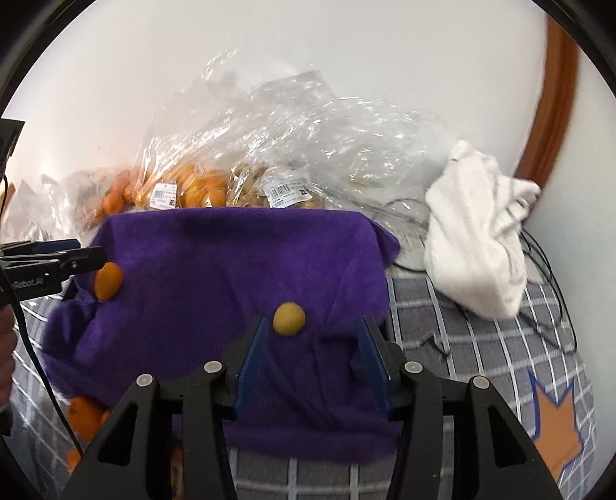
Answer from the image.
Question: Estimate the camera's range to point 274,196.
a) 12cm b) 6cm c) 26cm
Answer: c

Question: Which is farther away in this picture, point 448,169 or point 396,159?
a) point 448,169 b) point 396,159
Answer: b

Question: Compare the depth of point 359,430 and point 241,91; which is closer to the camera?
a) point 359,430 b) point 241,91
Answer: a

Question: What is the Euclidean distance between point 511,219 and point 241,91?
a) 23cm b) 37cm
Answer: b

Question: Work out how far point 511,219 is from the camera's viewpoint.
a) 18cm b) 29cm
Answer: a

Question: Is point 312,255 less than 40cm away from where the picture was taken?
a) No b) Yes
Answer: b

